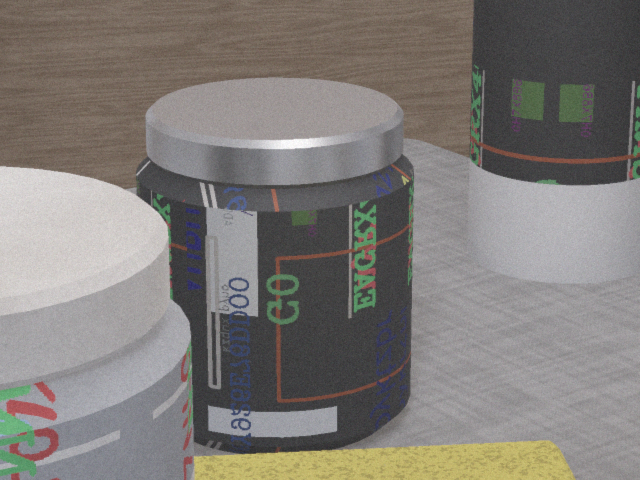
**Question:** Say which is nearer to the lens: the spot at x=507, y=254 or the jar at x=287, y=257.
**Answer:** The jar at x=287, y=257

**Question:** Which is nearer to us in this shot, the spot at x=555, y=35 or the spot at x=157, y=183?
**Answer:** The spot at x=157, y=183

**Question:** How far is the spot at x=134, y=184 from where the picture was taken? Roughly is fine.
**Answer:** About 313 centimeters

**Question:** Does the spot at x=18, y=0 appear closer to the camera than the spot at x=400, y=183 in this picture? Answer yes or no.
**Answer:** No

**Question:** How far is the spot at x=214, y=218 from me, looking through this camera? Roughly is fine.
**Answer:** About 53 centimeters

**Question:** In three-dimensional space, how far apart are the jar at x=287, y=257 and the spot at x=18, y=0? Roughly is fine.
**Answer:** About 253 centimeters

